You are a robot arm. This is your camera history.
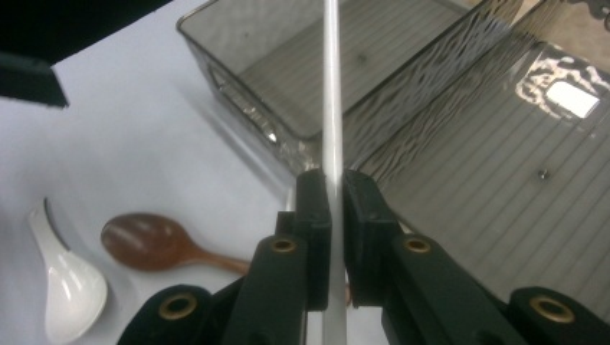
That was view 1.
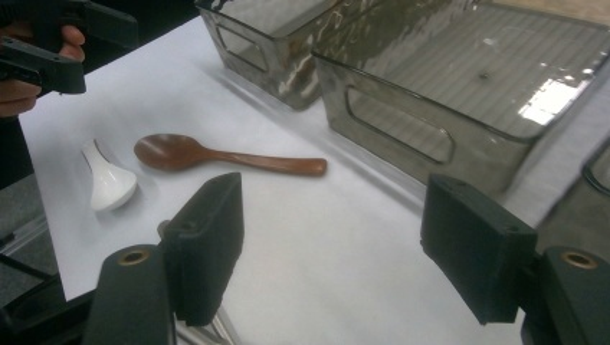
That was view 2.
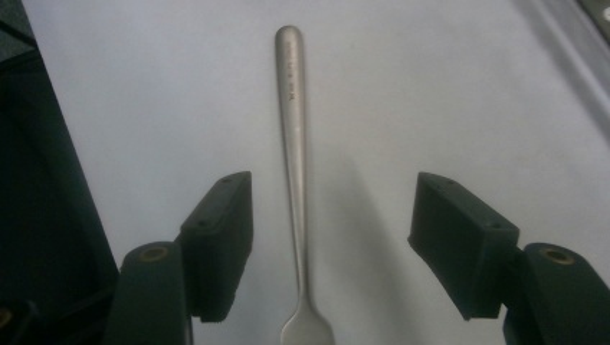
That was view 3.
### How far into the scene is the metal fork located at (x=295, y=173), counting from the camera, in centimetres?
14.4 cm

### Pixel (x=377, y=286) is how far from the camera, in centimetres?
13.7 cm

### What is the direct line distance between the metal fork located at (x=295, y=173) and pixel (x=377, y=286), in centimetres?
6.2 cm

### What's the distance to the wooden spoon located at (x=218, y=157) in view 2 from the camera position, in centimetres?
27.3 cm

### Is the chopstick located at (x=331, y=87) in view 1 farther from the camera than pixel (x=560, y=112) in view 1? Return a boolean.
false

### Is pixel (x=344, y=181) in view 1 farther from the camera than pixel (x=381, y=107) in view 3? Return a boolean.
false

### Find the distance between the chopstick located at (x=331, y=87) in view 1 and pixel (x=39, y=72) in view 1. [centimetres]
15.5 cm

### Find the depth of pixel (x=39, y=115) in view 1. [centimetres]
30.5 cm

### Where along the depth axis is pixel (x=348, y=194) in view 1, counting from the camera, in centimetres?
7.8 cm

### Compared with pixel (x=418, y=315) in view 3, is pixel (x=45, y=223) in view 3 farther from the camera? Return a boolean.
true

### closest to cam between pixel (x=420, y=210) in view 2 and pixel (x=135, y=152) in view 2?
pixel (x=420, y=210) in view 2

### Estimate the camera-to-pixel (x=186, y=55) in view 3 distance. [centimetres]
15.3 cm

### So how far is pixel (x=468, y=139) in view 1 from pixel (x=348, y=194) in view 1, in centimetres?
21.2 cm

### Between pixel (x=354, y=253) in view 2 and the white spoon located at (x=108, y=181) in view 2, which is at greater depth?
the white spoon located at (x=108, y=181) in view 2

